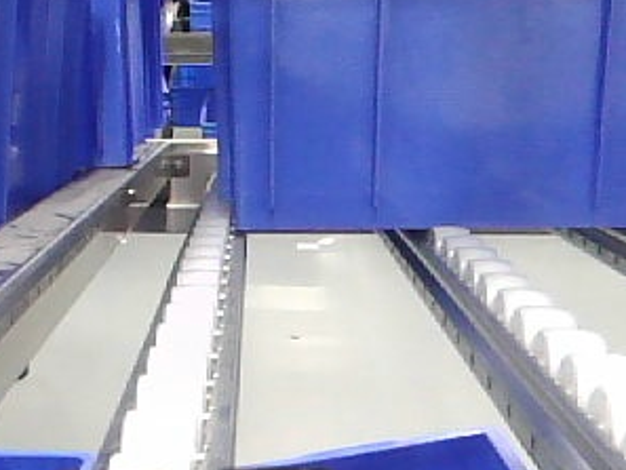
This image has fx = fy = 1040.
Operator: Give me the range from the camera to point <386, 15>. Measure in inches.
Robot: 25.9 inches
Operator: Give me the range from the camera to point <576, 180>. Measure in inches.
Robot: 27.2 inches
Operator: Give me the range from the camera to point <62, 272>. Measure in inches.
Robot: 20.7 inches
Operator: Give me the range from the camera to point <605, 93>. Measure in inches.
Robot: 26.7 inches
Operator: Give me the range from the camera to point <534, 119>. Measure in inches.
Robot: 26.8 inches
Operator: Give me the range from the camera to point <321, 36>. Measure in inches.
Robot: 25.9 inches
